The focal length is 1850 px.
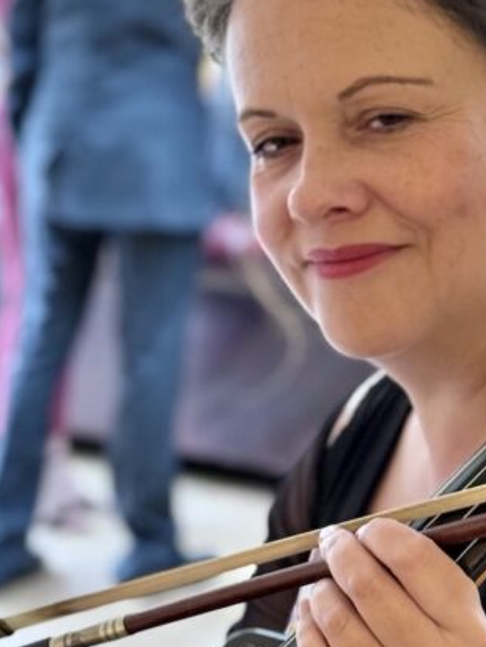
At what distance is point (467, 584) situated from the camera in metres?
0.82

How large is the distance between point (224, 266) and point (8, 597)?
3.17 ft

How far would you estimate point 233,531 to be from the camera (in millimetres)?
3969

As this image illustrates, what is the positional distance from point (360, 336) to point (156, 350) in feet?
8.30

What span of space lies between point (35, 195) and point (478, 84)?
254 centimetres

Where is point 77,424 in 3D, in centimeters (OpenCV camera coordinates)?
(-40, 24, 457)

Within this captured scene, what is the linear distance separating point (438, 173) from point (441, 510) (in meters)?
0.28

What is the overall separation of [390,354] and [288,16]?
215 mm

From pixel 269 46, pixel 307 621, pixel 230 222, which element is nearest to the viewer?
pixel 307 621

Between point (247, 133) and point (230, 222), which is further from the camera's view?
point (230, 222)

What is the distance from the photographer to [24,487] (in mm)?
3666

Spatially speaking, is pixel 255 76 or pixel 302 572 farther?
pixel 255 76

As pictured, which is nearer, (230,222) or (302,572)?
(302,572)

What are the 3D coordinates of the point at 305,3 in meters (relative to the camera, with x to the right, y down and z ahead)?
(0.04, -0.19, 1.10)

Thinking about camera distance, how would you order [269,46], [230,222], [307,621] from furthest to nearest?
1. [230,222]
2. [269,46]
3. [307,621]

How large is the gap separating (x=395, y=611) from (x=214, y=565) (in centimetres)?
12

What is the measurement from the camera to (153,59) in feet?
11.5

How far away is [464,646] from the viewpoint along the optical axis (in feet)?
2.66

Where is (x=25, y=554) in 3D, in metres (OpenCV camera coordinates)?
(-0.42, 0.45, 3.70)

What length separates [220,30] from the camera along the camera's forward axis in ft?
4.01

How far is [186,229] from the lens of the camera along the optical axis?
140 inches

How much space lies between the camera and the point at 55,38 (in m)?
3.53

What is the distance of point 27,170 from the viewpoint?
3631 millimetres
